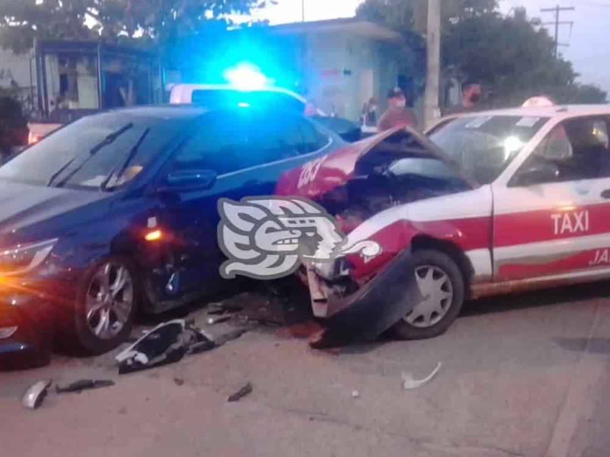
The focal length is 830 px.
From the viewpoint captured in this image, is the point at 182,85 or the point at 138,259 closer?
the point at 138,259

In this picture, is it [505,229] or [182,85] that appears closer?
[505,229]

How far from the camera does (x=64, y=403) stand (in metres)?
4.85

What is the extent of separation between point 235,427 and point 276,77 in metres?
23.0

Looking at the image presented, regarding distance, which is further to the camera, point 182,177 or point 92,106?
point 92,106

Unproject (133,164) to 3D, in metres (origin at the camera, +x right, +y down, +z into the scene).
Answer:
(-1.26, -0.47, 6.12)

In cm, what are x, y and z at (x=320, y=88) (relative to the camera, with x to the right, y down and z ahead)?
(52, -469, 2783)

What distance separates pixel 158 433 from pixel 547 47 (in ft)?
119

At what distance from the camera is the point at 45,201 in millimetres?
5637

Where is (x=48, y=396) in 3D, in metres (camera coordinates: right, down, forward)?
(-1.53, 1.00, 4.95)

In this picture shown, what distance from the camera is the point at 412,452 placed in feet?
13.8

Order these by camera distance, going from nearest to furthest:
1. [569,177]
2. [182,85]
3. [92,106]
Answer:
[569,177] → [182,85] → [92,106]

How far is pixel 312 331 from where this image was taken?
615cm

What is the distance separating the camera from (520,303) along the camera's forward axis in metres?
6.85

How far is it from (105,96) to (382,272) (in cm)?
1319

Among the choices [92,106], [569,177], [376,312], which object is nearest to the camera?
[376,312]

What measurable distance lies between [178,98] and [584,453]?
1036cm

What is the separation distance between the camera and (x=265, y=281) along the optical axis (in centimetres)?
701

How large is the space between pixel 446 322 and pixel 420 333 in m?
0.22

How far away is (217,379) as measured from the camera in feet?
17.1

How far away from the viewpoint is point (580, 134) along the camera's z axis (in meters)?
6.66

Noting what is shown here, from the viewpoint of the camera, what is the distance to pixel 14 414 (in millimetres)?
4696

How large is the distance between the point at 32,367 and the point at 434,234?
9.31 ft
